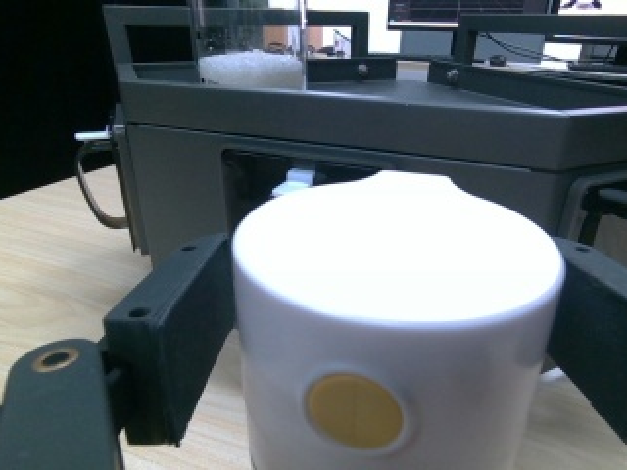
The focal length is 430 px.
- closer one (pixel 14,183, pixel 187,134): pixel 187,134
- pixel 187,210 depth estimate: 0.27 meters
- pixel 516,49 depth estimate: 1.66 meters
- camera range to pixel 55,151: 1.44 meters
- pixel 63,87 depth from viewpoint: 1.44 meters
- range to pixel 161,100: 0.25 meters
